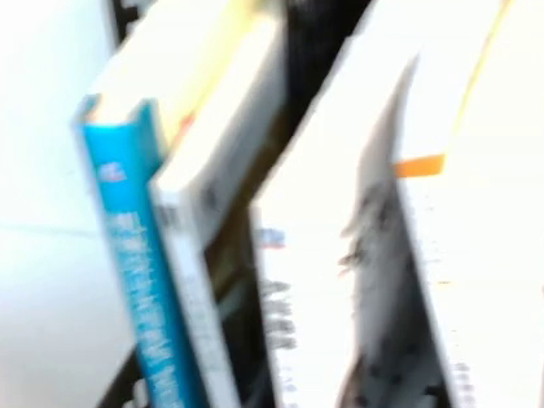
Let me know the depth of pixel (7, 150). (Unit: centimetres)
I'd estimate 59.4 centimetres.

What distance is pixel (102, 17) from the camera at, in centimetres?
The camera is 48.9 centimetres from pixel (102, 17).

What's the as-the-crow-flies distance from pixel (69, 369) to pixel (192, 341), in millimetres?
Approximately 235 millimetres.

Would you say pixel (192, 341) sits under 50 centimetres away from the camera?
yep

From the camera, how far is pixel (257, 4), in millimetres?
Roughly 333 millimetres from the viewpoint.

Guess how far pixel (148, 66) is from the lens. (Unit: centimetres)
28.7 centimetres.

